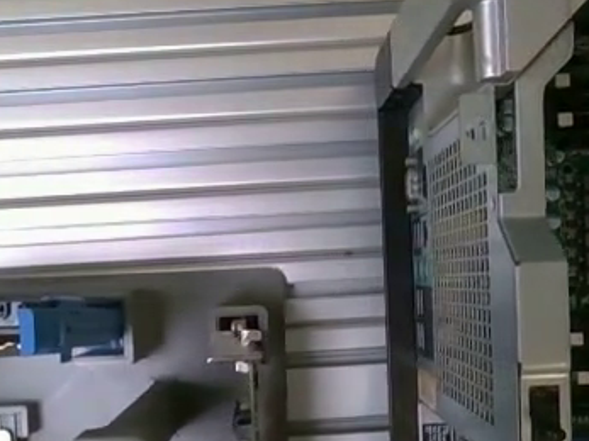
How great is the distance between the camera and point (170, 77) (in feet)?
1.285

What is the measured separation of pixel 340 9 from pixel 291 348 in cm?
19.5

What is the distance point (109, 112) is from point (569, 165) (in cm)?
25.7

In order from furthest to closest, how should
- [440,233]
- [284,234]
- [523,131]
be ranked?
[284,234] → [440,233] → [523,131]

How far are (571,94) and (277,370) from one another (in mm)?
220

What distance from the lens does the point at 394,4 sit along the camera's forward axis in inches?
15.65

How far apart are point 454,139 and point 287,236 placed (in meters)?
0.129

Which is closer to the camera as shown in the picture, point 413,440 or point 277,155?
point 413,440

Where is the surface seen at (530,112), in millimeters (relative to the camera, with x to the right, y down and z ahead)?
(80, -36, 236)

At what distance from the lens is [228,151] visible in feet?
1.276

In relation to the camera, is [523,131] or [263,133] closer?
[523,131]

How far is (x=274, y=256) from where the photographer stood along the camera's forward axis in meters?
0.384

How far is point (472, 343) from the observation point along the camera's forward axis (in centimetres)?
26.2

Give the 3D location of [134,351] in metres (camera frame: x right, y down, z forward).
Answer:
(-0.082, 0.067, 0.337)

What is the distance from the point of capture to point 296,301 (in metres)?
0.382

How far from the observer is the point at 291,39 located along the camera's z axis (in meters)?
0.395

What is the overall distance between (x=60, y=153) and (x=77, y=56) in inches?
2.20

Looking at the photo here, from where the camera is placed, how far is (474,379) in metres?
0.260

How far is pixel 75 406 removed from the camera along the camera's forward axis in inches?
14.35

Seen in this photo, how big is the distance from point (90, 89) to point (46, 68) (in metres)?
0.028

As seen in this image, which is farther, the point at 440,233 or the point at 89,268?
the point at 89,268

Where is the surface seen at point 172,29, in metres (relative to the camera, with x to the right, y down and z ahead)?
(-0.070, -0.108, 0.394)

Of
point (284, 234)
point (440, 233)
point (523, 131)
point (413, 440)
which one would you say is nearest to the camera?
point (523, 131)
